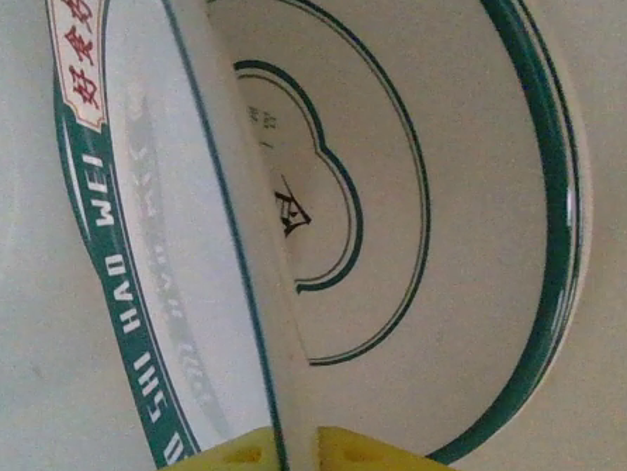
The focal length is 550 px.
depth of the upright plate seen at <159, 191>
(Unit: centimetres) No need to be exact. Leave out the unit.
17
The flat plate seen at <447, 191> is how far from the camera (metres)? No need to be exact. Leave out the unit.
0.14
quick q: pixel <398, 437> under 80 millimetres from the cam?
No
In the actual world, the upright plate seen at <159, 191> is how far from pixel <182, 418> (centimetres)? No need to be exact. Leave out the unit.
8
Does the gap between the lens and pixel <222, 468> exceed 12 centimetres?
No
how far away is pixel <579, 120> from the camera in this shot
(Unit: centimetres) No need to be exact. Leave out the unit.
12
